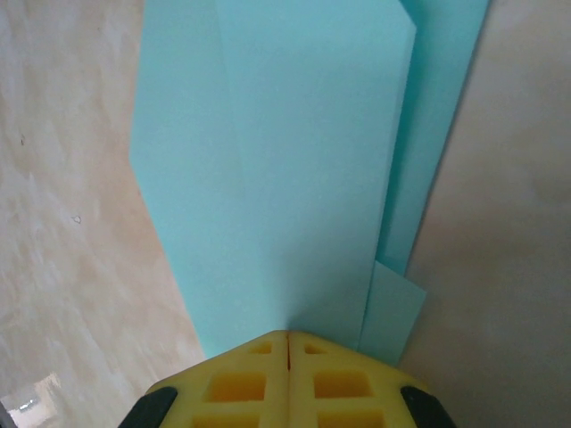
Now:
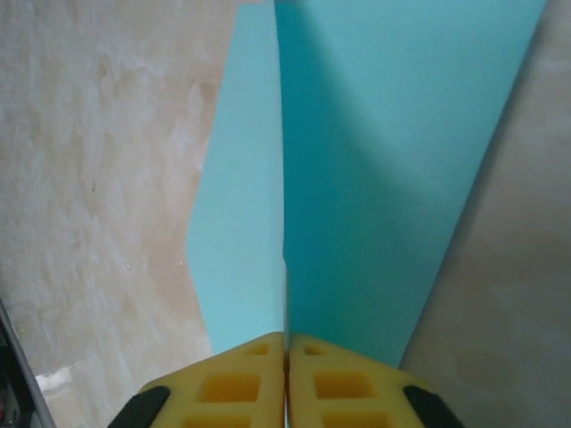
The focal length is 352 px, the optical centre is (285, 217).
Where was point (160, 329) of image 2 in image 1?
[126, 283]
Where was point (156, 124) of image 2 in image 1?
[82, 27]
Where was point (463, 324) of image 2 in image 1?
[534, 124]
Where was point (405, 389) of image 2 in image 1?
on the gripper
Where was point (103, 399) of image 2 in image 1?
[74, 391]
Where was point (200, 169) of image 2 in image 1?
[144, 61]
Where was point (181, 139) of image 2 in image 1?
[116, 33]
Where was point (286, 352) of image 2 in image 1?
on the gripper
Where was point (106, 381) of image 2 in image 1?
[74, 368]
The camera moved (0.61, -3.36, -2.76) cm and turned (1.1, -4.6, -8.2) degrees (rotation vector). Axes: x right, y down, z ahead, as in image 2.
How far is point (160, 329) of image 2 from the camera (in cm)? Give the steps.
In image 1: (126, 283)
Lens distortion: small
With the camera's turn undone = (126, 283) rotated by (-1.1, 4.6, 8.2) degrees = (150, 267)
Shift in y = 267 - 329 = -62 px
Pixels from centre = 267 - 217 = 50 px
Depth = (focal length * move down - pixels from centre * move ahead) / shift = (352 * (-3.36) - 50 * (-2.76)) / (-62) = (-1182.72 - (-138)) / (-62) = -1044.72 / (-62) = 16.9 cm
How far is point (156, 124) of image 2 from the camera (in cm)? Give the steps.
In image 1: (82, 27)
Lens distortion: small
With the camera's turn undone = (82, 27) rotated by (-1.1, 4.6, 8.2) degrees = (147, 19)
Shift in y = 19 - 124 = -105 px
Pixels from centre = 19 - 217 = -198 px
Depth = (focal length * move down - pixels from centre * move ahead) / shift = (352 * (-3.36) - (-198) * (-2.76)) / (-105) = (-1182.72 - 546.48) / (-105) = -1729.2 / (-105) = 16.5 cm
